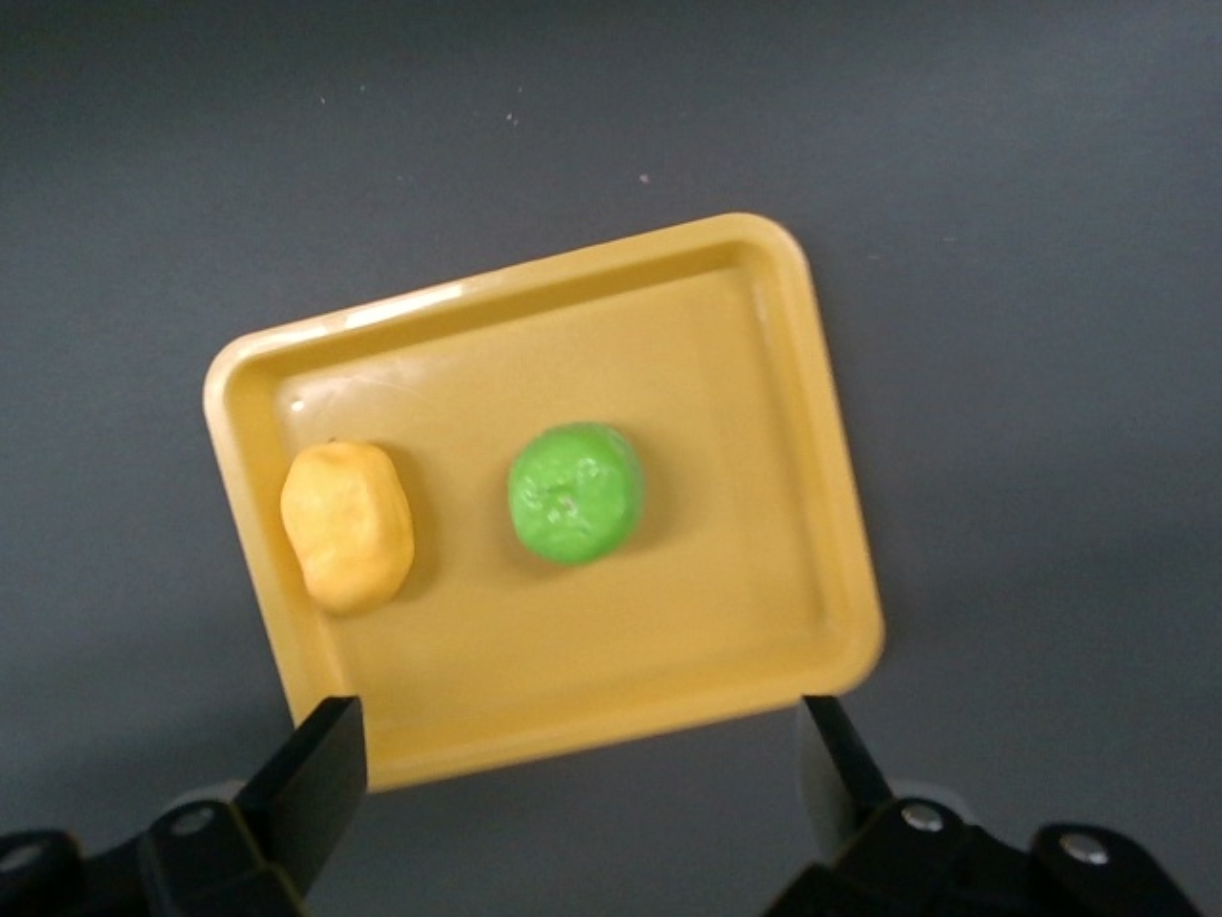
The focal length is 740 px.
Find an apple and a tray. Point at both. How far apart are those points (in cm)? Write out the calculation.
Apple: pixel (575, 491), depth ≈ 34.9 cm
Tray: pixel (764, 383), depth ≈ 40.7 cm
Gap across the image ≈ 11.6 cm
Depth gap = 40.7 − 34.9 = 5.8 cm
Distance = √(gap across the image² + depth gap²) = √(11.6² + 5.8²) = 13.0 cm
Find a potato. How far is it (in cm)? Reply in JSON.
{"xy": [344, 526], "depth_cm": 35.9}
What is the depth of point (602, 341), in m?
0.408
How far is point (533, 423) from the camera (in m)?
0.412
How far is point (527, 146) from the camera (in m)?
0.401
